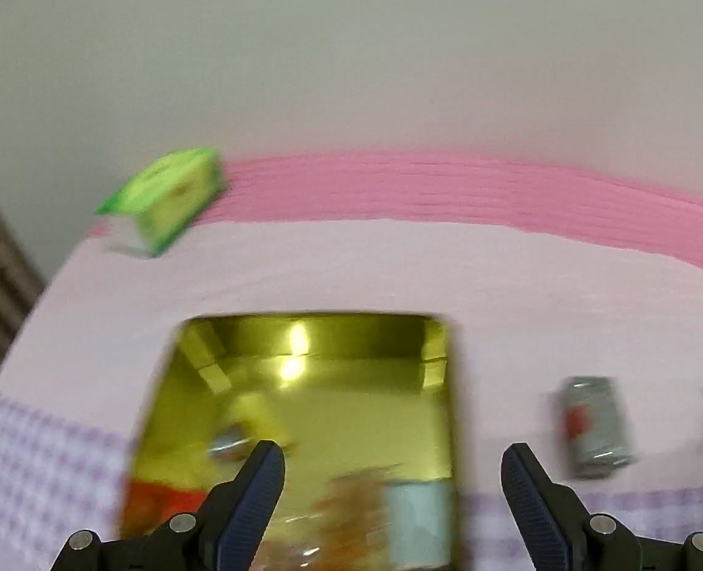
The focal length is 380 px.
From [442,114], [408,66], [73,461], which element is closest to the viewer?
[73,461]

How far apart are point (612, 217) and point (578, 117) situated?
129mm

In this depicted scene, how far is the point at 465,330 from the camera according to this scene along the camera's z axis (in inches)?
10.26

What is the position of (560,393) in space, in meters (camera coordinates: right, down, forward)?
(0.138, 0.068, 0.215)

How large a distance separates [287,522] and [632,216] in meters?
0.46

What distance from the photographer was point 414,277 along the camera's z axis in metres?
0.30

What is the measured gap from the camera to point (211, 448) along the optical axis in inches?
7.68

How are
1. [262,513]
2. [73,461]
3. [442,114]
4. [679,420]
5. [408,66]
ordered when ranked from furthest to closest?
[442,114], [408,66], [73,461], [679,420], [262,513]

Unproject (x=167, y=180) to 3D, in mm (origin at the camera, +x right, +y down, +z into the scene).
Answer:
(-198, -119, 367)

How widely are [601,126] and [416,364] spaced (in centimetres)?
37.9

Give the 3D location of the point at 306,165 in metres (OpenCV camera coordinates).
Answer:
(-0.058, -0.152, 0.461)

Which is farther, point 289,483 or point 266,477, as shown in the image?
point 289,483

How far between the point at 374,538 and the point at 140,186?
0.40 metres

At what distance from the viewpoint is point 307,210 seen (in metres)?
0.39

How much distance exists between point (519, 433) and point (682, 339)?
18.9 centimetres

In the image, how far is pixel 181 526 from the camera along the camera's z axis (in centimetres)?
6.6

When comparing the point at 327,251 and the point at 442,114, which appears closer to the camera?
the point at 327,251

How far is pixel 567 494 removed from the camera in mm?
71

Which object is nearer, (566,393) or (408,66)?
(566,393)

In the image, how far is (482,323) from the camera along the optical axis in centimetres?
26.3

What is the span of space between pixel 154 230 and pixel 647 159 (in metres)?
0.59

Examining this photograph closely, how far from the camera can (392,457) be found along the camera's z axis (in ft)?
0.66

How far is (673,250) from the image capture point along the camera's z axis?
30.8 cm
